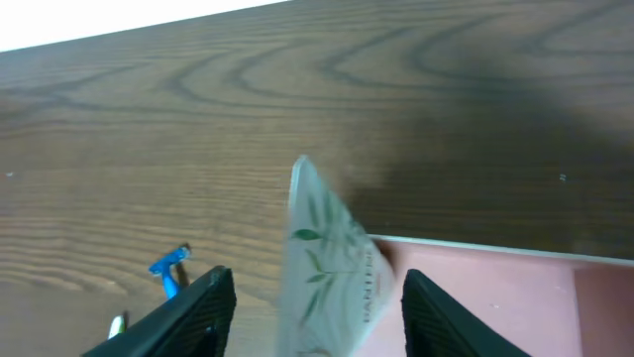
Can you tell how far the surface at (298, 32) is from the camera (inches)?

14.7 inches.

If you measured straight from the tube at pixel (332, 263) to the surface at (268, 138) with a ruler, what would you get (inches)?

9.8 inches.

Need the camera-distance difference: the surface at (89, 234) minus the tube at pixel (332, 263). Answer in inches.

10.0 inches.

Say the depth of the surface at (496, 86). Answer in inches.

11.7 inches.

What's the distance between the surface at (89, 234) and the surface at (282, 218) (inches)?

9.3 inches.

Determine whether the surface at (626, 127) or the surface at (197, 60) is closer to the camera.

The surface at (626, 127).

